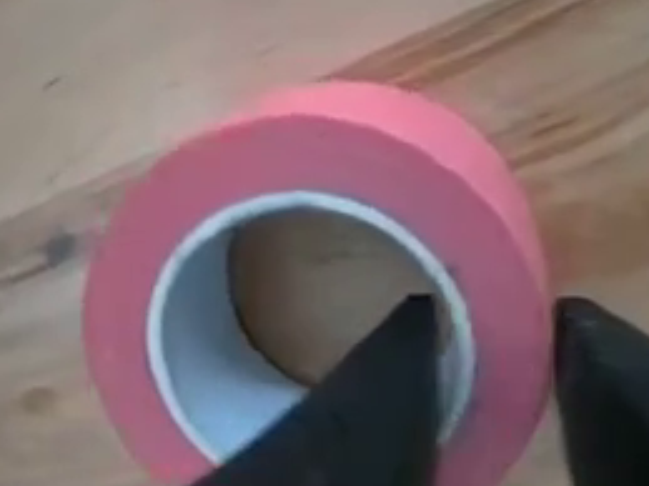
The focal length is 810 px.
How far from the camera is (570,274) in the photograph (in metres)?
0.116

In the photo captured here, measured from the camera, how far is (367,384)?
0.256ft

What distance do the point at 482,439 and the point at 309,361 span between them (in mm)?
40

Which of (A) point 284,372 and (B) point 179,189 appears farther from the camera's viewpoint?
(A) point 284,372

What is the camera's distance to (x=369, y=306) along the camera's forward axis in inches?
4.91

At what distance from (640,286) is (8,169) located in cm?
9.8

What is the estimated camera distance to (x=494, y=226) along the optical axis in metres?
0.089

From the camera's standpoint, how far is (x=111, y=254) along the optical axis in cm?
10.2

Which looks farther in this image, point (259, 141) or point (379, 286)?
point (379, 286)

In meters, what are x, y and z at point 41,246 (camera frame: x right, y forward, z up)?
(-0.045, 0.135, 0.000)

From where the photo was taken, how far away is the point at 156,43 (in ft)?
0.387

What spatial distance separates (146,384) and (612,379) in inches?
2.30

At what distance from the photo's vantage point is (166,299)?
10.3 cm

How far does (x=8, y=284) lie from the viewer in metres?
0.139

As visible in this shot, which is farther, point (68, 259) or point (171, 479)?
point (68, 259)

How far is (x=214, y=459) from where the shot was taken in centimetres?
10.8

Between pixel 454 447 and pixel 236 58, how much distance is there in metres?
0.061

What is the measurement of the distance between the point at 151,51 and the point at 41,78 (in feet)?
0.060

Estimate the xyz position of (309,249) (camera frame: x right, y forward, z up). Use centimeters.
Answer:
(-0.2, 12.4, -0.1)

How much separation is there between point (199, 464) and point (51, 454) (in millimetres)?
53

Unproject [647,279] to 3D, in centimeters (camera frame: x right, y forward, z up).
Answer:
(4.7, 11.3, -0.5)
